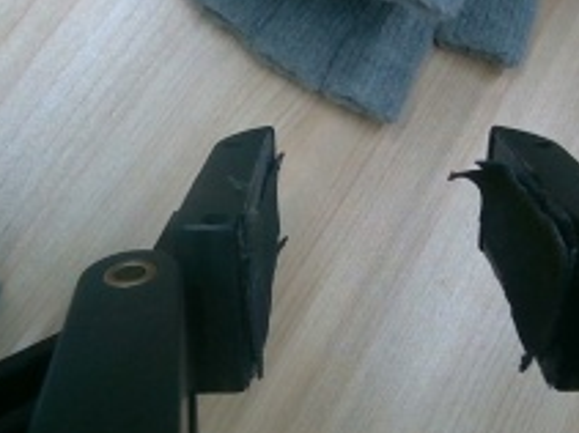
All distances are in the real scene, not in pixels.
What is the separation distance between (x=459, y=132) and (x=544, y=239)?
0.110 m

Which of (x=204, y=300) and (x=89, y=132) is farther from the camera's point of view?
(x=89, y=132)

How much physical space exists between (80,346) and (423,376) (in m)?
0.123

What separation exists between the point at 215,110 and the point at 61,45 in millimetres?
48

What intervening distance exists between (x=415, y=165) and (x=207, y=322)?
0.113m

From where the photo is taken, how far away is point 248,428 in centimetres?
16.1

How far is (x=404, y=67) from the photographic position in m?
0.180

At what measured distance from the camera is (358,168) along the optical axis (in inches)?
7.02

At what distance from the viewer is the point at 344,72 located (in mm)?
177

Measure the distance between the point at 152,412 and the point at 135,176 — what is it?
122 millimetres

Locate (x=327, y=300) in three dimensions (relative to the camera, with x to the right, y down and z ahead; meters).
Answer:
(0.011, 0.024, 0.170)

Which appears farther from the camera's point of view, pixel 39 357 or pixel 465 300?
pixel 465 300

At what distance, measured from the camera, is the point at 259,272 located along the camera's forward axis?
9.0 centimetres

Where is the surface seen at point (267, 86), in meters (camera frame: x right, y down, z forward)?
(-0.006, -0.040, 0.181)

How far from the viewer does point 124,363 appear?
0.208ft

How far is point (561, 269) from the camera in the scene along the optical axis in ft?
0.247

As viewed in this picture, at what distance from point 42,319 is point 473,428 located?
0.395 ft

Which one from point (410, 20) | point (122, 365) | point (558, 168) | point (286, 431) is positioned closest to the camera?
point (122, 365)

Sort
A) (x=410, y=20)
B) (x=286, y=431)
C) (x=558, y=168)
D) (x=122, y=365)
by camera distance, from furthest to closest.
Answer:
(x=410, y=20)
(x=286, y=431)
(x=558, y=168)
(x=122, y=365)

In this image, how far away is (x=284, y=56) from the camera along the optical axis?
0.176 m

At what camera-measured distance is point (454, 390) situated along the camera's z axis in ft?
0.550

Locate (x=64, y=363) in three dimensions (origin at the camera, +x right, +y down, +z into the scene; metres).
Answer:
(-0.023, 0.015, 0.064)

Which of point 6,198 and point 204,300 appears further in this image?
point 6,198
